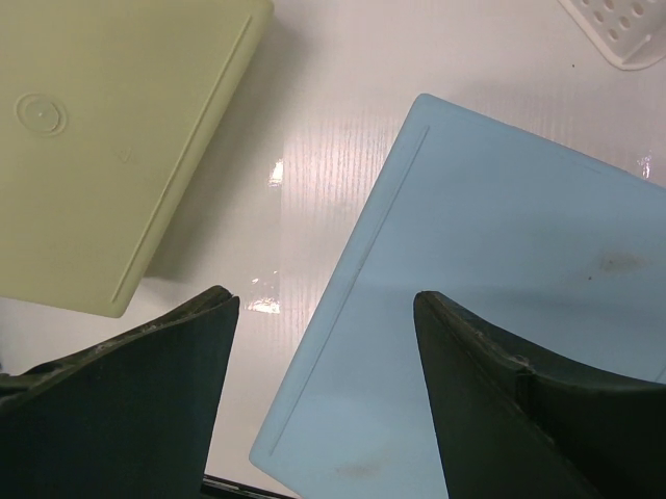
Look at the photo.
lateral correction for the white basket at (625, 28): Right
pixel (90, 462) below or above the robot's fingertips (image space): Below
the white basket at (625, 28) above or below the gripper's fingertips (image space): Above
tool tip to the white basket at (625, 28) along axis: 7.0 inches
